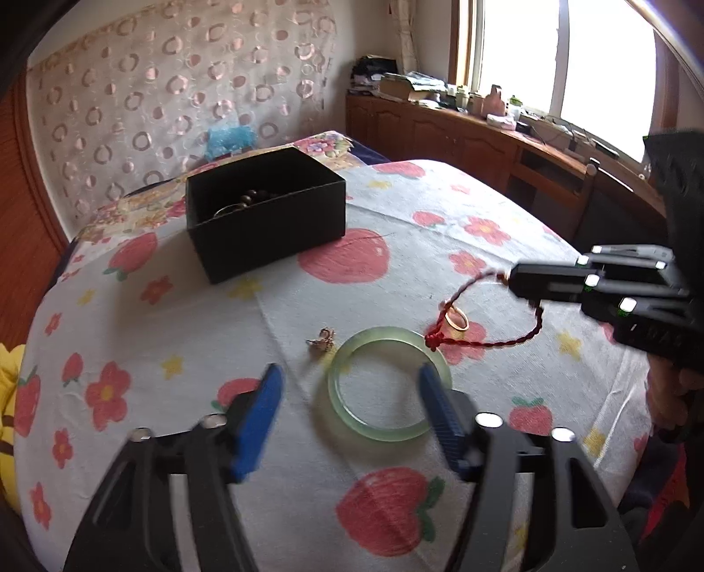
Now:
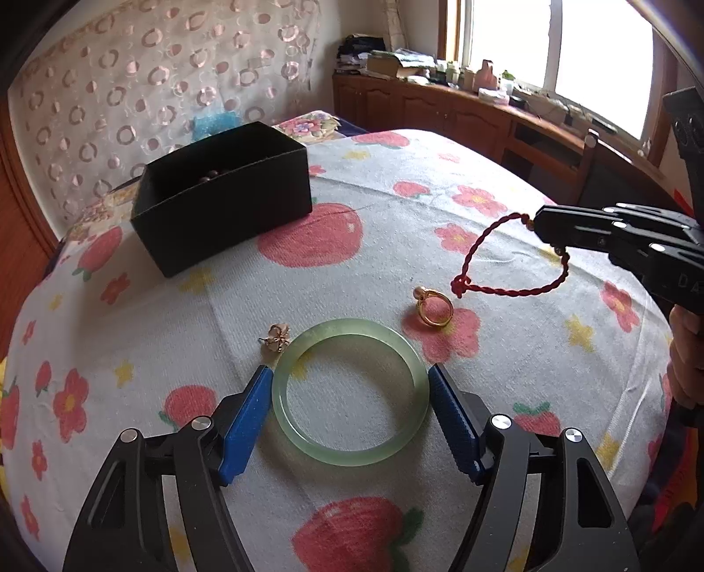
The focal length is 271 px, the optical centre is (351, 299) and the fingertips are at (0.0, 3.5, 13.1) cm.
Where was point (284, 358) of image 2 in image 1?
[338, 355]
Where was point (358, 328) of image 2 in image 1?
[392, 334]
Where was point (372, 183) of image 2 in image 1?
[395, 212]
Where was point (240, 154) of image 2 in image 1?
[277, 177]
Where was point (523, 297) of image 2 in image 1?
[521, 314]
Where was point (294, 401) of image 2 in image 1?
[342, 390]
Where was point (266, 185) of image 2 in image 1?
[311, 211]
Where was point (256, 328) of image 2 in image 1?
[304, 331]
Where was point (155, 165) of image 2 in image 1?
[196, 180]
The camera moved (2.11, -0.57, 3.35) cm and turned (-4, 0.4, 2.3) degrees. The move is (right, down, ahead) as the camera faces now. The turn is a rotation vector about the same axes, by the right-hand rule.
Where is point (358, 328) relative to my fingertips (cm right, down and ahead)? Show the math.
Same point in image 1: (392, 334)
Lens distortion: small
With the camera's turn undone = (392, 334) rotated by (4, -0.4, -2.3) degrees = (391, 313)
Parallax in x = 391 − 358 = 33 px
Pixels from centre = 391 − 351 = 40 px
Depth = (focal length × move right − pixels from centre × move ahead) / parallax = (271 × 2.11 − 40 × 3.35) / 33 = (571.81 − 134) / 33 = 437.81 / 33 = 13.3 cm
Right of the camera = (x − centre x) × depth / focal length = (358 − 351) × 13.3 / 271 = 0.3 cm
Down from the camera = (y − centre y) × depth / focal length = (328 − 299) × 13.3 / 271 = 1.4 cm
Offset = (right, down, depth) − fingertips = (0.3, 1.4, 13.3) − (0.0, 3.5, 13.1) = (0.3, -2.1, 0.2) cm
Would closing now pinch that exact spot? no
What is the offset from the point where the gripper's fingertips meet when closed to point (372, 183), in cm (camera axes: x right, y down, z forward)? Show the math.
Same point in image 1: (395, 212)
Lens distortion: small
With the camera's turn undone = (395, 212) rotated by (4, -0.4, -2.3) degrees = (390, 189)
Parallax in x = 390 − 372 = 18 px
Pixels from centre = 390 − 351 = 39 px
Depth = (focal length × move right − pixels from centre × move ahead) / parallax = (271 × 2.11 − 39 × 3.35) / 18 = (571.81 − 130.65) / 18 = 441.16 / 18 = 24.5 cm
Right of the camera ≈ 2.1 cm
Down from the camera ≈ -11.2 cm
Offset = (right, down, depth) − fingertips = (2.1, -11.2, 24.5) − (0.0, 3.5, 13.1) = (2.1, -14.7, 11.4) cm
Would closing now pinch that exact spot? no
